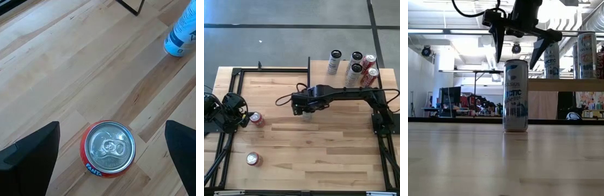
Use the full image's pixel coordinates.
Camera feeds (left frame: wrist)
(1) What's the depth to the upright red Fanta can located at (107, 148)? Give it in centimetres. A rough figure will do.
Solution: about 19 cm
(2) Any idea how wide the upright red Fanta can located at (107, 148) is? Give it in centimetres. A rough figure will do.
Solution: about 6 cm
